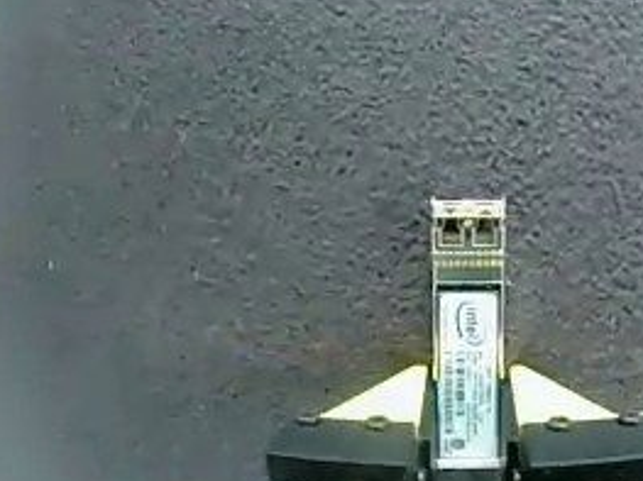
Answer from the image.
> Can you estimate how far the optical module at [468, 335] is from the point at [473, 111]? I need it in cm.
About 4.5 centimeters.
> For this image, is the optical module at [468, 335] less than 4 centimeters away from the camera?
No.
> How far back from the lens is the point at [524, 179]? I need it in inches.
About 3.8 inches.
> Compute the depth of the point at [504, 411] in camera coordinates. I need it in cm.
About 9.4 centimeters.
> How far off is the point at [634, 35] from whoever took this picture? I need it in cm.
About 8.7 centimeters.
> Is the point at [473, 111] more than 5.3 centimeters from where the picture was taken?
Yes.
